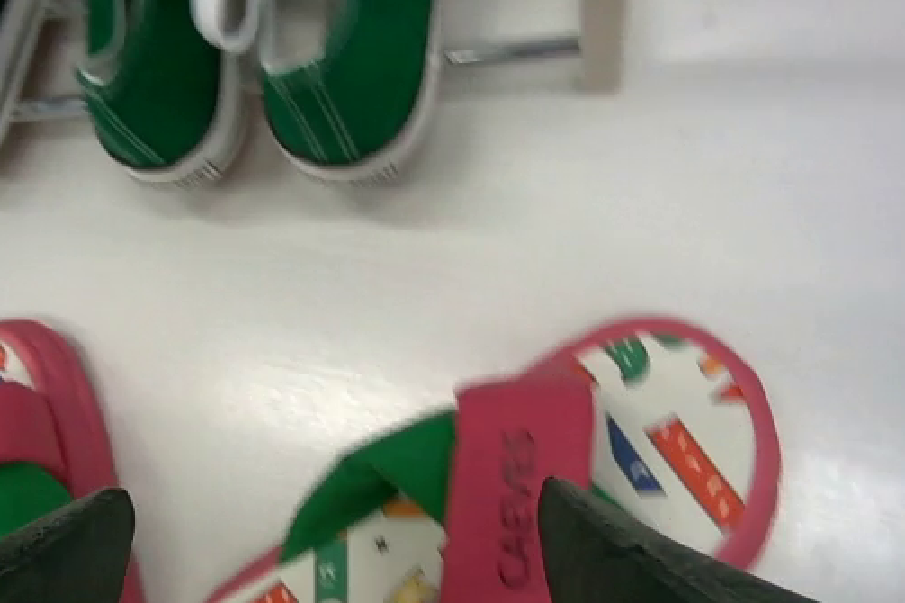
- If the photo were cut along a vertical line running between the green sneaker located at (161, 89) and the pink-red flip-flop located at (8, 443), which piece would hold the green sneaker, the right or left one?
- right
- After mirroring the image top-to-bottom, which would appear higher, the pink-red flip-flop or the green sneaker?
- the pink-red flip-flop
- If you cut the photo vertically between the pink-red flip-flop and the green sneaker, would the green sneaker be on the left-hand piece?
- no
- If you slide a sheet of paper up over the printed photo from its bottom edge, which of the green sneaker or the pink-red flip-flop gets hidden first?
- the pink-red flip-flop
